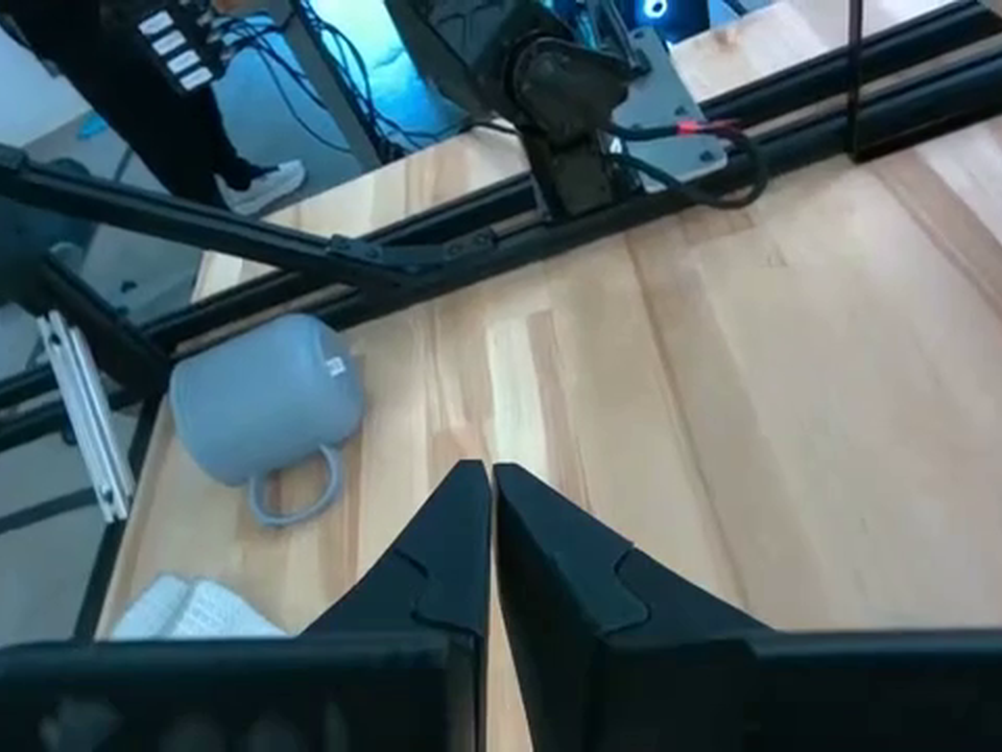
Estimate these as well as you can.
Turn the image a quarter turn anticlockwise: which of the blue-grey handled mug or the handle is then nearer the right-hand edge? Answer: the handle
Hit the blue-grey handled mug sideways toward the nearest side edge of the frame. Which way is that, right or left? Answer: left
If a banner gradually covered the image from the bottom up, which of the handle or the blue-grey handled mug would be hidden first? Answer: the handle
